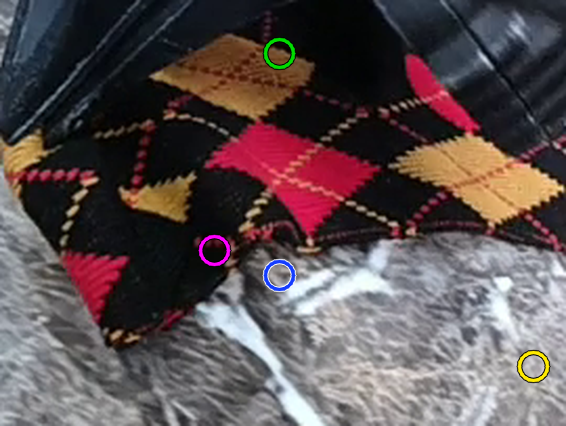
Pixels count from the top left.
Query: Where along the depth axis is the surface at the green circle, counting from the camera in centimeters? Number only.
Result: 20.4
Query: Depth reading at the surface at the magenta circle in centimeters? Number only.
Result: 17.1
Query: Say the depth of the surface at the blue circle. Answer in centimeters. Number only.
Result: 18.3
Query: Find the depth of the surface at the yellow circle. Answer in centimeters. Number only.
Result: 19.9
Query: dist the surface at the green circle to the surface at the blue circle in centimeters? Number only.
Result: 6.5
